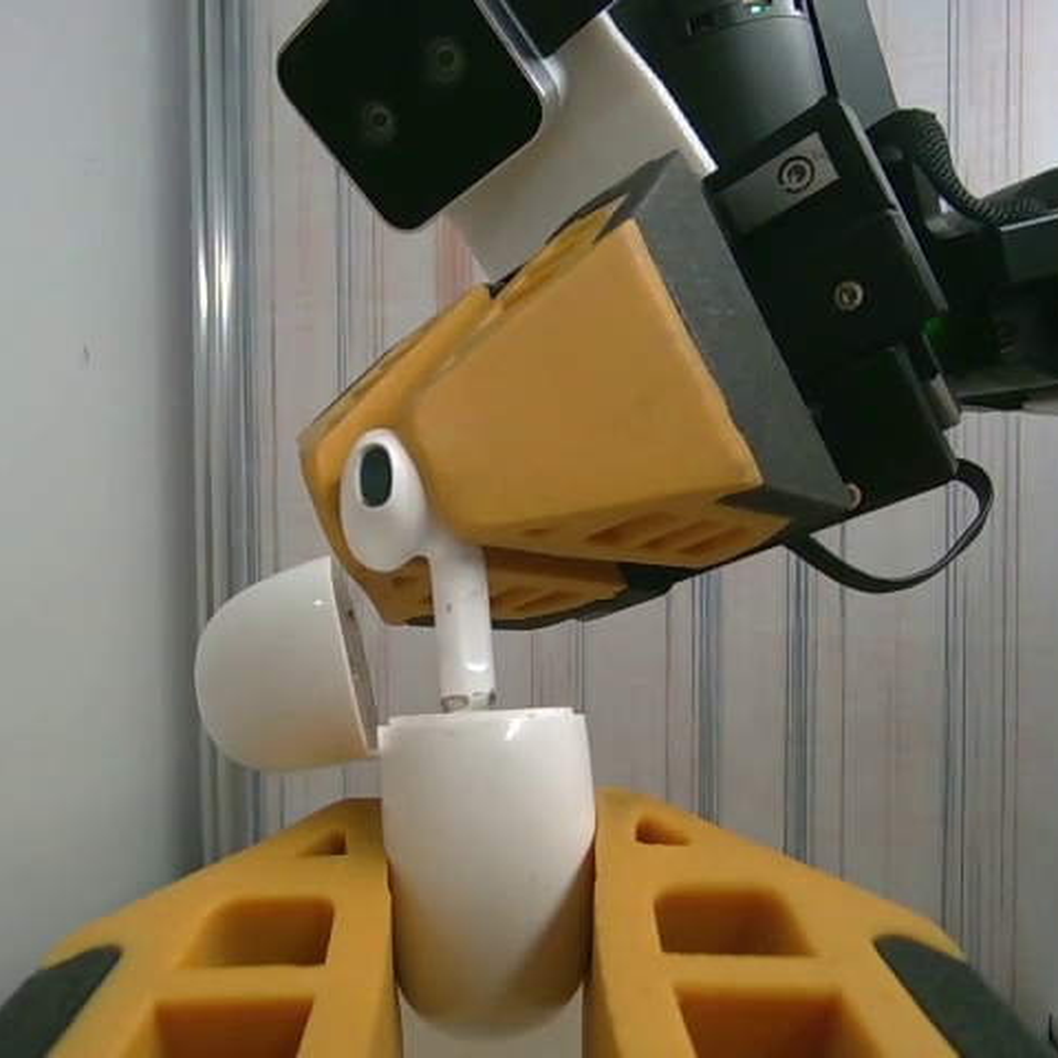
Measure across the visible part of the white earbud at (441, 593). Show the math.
True size ≈ 3.0 cm
Edge pixels: (355, 448), (495, 683)
Size in pixels = √((495 - 355)² + (683 - 448)²) = 274 px
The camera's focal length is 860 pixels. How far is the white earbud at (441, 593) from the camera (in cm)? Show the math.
Depth = focal length · true size / size in pixels = 860 · 3.0 / 274 = 9.4 cm
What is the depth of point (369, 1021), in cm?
6.0
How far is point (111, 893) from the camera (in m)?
0.828
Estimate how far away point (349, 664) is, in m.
0.095
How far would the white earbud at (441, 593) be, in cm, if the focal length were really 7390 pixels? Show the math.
Depth = focal length · true size / size in pixels = 7390 · 3.0 / 274 = 80.9 cm
